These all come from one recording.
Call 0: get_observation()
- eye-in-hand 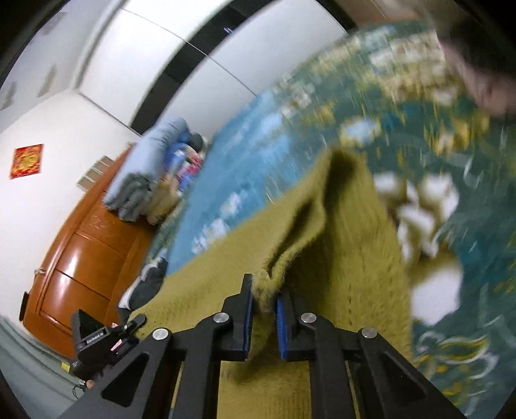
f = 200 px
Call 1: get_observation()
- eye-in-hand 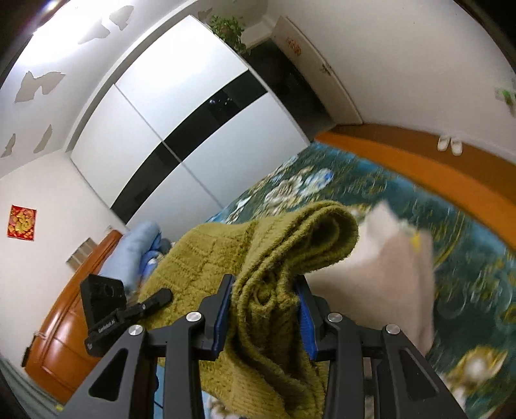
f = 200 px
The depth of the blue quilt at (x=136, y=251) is 1.232m.
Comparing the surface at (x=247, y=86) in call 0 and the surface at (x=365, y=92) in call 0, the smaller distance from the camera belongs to the surface at (x=365, y=92) in call 0.
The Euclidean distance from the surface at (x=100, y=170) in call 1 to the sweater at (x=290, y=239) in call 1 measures 2.436m.
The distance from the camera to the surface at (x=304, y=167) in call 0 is 0.312m.
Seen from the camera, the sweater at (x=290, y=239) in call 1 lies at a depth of 0.098m.
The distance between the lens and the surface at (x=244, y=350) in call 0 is 0.065m.
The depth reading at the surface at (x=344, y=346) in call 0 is 0.062m.
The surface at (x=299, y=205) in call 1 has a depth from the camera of 0.888m.
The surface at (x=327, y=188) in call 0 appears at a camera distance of 0.192m.
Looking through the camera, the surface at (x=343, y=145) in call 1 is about 1.035m away.
